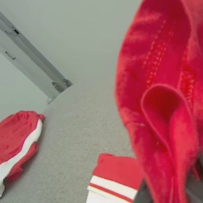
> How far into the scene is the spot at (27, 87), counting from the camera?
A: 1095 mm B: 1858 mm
A
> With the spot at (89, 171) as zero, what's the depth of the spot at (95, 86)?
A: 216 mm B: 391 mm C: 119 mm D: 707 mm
A
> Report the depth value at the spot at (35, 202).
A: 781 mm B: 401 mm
B
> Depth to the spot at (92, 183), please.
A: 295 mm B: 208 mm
A
